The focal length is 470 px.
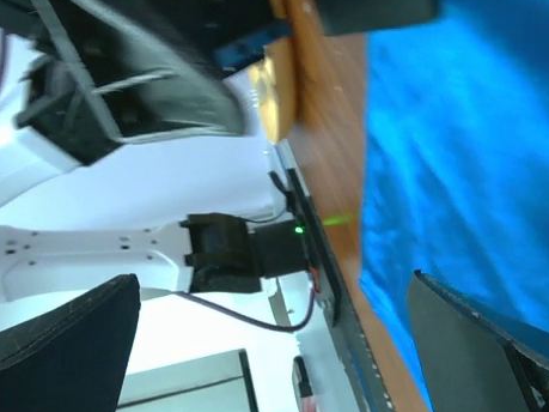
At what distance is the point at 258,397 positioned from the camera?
2473 mm

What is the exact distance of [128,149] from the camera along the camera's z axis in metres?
0.754

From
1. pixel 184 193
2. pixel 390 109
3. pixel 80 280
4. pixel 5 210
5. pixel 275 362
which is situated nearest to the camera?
pixel 390 109

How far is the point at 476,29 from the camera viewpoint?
0.526 ft

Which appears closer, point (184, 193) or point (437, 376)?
point (437, 376)

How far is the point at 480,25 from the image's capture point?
158 mm

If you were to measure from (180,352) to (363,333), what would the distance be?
2419 mm

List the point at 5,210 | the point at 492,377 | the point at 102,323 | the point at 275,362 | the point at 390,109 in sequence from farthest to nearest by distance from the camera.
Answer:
the point at 275,362
the point at 5,210
the point at 390,109
the point at 102,323
the point at 492,377

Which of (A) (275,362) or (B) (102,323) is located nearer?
(B) (102,323)

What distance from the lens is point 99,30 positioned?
187mm

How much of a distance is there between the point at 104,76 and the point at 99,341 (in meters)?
0.117

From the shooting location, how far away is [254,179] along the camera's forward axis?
0.871 m

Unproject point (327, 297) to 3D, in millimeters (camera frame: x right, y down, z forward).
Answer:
(58, 101, 514)

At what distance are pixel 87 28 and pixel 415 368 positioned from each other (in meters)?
0.256

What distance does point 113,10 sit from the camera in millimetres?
158

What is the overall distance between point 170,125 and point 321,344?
0.542 m

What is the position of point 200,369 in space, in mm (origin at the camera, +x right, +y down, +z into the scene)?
(-427, 939, 2672)

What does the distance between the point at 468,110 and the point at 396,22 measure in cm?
5.2

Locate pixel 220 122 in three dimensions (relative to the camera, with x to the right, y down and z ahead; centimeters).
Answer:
(-1.8, -2.7, 15.7)

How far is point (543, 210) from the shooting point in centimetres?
14.4

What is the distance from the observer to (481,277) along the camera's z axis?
19.0 cm

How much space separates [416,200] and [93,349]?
17.5cm

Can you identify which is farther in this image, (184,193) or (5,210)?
(184,193)
